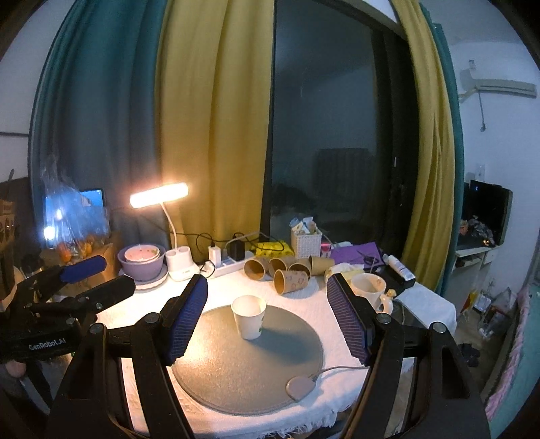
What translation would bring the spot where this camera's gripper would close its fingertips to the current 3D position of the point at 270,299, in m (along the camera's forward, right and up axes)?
(0.422, 0.008, -0.181)

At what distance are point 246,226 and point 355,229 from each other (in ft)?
2.676

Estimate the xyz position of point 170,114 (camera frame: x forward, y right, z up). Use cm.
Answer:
(49.3, -27.8, 30.4)

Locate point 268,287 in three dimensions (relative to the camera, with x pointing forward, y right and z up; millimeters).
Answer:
(609, 4, -201)

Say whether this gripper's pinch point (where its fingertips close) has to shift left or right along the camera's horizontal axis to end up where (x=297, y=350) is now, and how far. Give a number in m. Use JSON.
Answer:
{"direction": "right", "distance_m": 0.060}

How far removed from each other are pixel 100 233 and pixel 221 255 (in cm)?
42.4

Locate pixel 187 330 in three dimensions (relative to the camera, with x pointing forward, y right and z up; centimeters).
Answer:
(8.0, -3.6, -5.0)

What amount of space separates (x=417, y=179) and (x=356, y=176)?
37.7cm

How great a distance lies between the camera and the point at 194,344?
363mm

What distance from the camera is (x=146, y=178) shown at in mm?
546

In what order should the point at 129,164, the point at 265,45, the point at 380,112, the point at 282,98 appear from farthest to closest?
1. the point at 380,112
2. the point at 282,98
3. the point at 129,164
4. the point at 265,45

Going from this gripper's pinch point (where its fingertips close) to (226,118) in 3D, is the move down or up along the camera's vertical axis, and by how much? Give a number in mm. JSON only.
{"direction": "up", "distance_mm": 350}

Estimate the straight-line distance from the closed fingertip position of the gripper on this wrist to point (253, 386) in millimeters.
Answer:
295

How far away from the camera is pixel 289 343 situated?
38.6 cm

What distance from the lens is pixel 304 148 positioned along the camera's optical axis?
927mm

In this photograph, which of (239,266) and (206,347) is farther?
(239,266)

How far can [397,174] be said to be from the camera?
1012 millimetres

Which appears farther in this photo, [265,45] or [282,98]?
[282,98]

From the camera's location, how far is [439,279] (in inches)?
33.79

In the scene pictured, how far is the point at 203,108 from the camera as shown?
580mm

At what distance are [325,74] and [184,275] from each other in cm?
115.3

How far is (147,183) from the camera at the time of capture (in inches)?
21.71

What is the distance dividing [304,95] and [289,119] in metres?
0.168

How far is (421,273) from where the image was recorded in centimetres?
94.7

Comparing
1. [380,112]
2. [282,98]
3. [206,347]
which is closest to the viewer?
[206,347]

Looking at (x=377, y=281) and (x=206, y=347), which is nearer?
(x=206, y=347)

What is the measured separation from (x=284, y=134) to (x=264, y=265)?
0.569 meters
